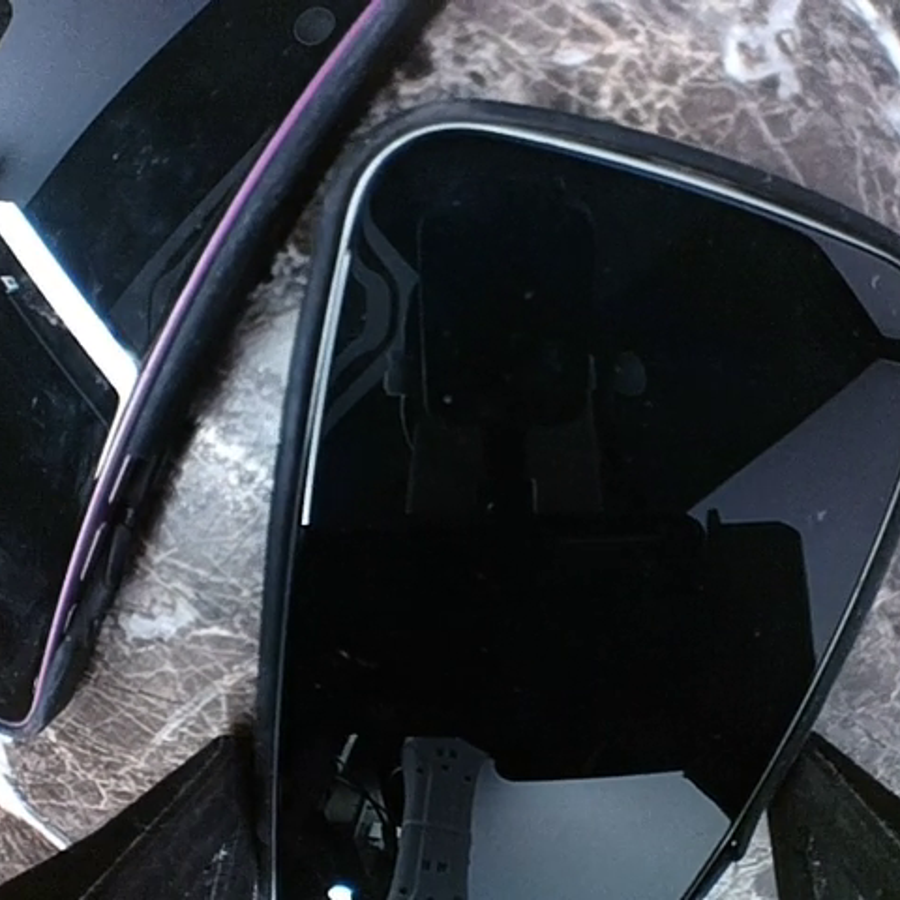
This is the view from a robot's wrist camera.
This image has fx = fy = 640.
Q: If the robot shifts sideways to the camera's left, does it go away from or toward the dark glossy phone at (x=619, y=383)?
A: Away from.
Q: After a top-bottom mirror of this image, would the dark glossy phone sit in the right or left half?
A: Right.
